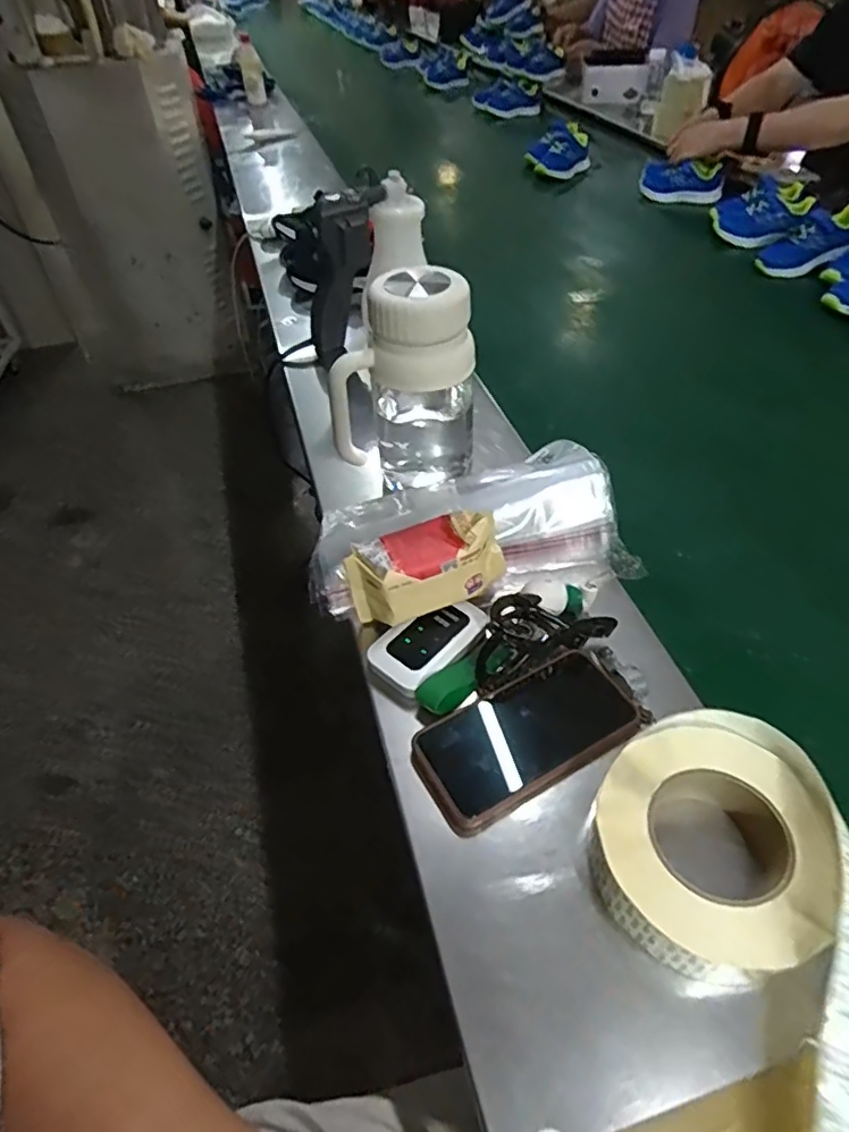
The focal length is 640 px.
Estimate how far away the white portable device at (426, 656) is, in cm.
52.8
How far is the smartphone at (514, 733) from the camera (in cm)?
46.7
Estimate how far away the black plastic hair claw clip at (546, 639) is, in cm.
51.3
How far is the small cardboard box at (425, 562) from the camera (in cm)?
53.9
